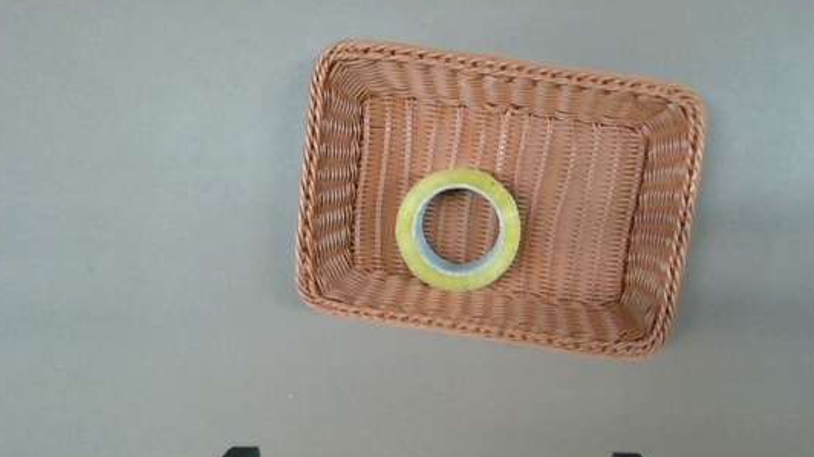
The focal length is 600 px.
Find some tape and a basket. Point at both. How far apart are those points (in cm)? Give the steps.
Tape: pixel (436, 271), depth ≈ 56.8 cm
Basket: pixel (597, 152), depth ≈ 57.0 cm
Offset across the image ≈ 19.2 cm
Depth offset = 57.0 - 56.8 = 0.2 cm
Total distance = √(offset across the image² + depth offset²) = √(19.2² + 0.2²) = 19.2 cm
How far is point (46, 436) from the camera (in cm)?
65.0
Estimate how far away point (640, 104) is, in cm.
52.4
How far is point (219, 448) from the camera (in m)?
0.641
